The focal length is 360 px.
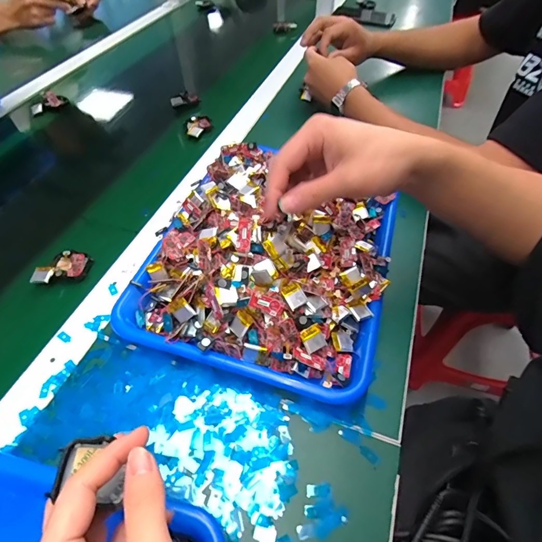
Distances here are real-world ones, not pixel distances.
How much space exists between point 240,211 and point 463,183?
208mm

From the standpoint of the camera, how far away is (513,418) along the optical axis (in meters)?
0.28

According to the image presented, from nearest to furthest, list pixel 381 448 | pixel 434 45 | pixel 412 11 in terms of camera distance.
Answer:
pixel 381 448 → pixel 434 45 → pixel 412 11

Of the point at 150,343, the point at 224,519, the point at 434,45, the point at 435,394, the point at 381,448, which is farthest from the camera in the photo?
the point at 435,394

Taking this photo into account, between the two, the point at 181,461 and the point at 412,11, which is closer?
the point at 181,461

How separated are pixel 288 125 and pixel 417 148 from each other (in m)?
0.40

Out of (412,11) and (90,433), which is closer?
(90,433)

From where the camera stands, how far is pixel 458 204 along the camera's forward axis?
0.33 metres

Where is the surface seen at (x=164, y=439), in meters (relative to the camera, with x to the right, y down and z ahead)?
(-0.089, 0.141, 0.302)

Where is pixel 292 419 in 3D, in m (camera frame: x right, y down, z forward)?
(0.018, 0.130, 0.316)

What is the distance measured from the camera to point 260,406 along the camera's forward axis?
12.67 inches

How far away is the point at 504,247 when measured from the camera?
34.8 centimetres

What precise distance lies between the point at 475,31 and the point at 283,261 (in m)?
0.69

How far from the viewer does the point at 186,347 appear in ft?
1.07

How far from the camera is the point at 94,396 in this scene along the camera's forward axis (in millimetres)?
325

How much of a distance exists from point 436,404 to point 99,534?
0.46 m

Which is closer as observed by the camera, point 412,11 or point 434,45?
point 434,45

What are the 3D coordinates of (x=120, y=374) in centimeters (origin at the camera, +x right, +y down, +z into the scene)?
(-14.1, 9.7, 33.9)

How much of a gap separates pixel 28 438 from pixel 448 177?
1.370 feet

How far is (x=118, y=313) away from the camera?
0.34 metres

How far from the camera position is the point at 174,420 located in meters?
0.31

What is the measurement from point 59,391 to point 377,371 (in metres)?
0.29

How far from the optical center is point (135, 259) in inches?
16.60
